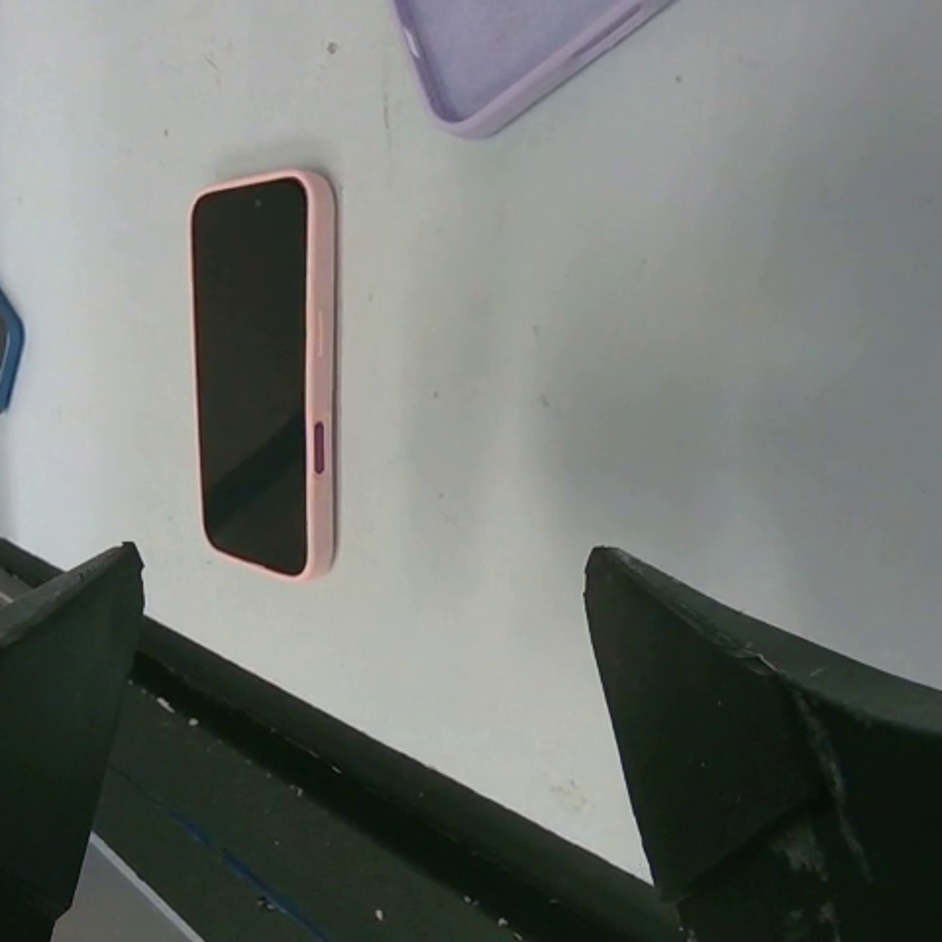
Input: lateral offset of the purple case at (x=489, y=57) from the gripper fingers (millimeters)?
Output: 35 mm right or so.
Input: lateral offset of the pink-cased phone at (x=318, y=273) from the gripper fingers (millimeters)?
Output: 16 mm left or so.
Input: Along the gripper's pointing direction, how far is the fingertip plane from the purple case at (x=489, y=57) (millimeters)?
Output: Estimated 147 mm.
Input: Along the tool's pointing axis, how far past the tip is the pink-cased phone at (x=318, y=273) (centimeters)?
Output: Roughly 14.1 cm ahead of the tips.
